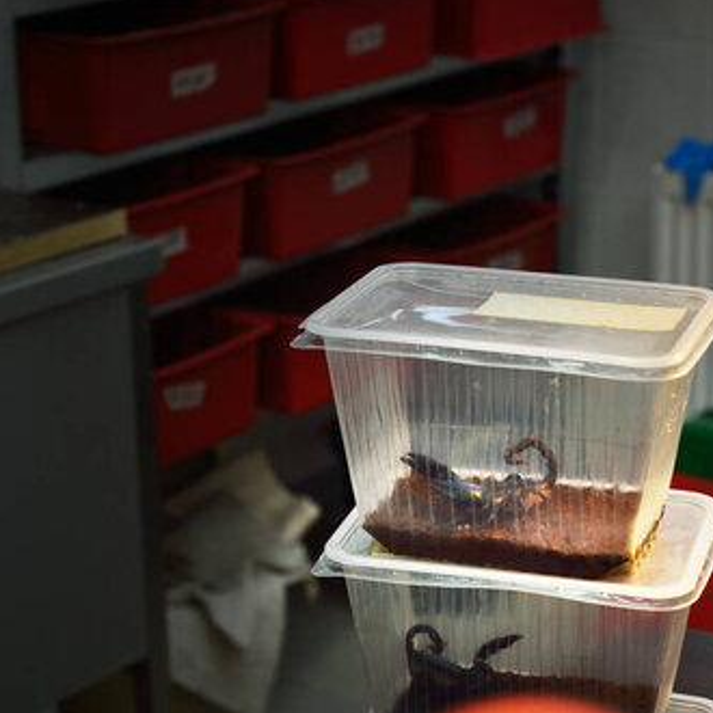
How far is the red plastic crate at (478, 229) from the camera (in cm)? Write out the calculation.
Opposite edges: (372, 249), (557, 257)
True size ≈ 37.5 cm
Size in pixels = sqrt((557 - 372)^2 + (257 - 249)^2) = 185 px
Focal length ≈ 1590 px
Distance = focal length * true size / size in pixels = 1590 * 37.5 / 185 = 322.3 cm
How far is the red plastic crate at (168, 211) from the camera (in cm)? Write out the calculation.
Opposite edges: (62, 193), (248, 193)
True size ≈ 29.5 cm
Size in pixels = 248 - 62 = 186 px
Distance = focal length * true size / size in pixels = 1590 * 29.5 / 186 = 252.2 cm
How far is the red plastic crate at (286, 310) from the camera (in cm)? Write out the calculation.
Opposite edges: (232, 305), (373, 255)
True size ≈ 25.5 cm
Size in pixels = sqrt((373 - 232)^2 + (305 - 255)^2) = 150 px
Distance = focal length * true size / size in pixels = 1590 * 25.5 / 150 = 270.3 cm
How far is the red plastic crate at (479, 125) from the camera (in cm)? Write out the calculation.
Opposite edges: (408, 102), (566, 102)
True size ≈ 30.4 cm
Size in pixels = 566 - 408 = 158 px
Distance = focal length * true size / size in pixels = 1590 * 30.4 / 158 = 305.9 cm
